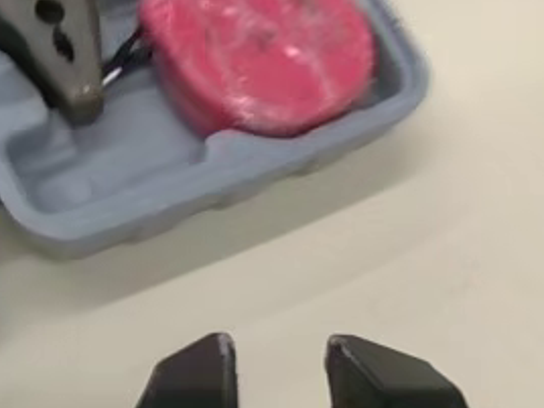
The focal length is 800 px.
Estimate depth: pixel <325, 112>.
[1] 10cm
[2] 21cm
2
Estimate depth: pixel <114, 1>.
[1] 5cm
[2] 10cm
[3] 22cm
3
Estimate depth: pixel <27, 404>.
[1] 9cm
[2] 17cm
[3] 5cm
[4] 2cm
2
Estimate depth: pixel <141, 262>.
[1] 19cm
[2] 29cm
1
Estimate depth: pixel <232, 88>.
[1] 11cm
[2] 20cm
2
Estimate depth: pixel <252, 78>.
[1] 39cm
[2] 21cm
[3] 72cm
2
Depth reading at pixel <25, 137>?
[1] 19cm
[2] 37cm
1
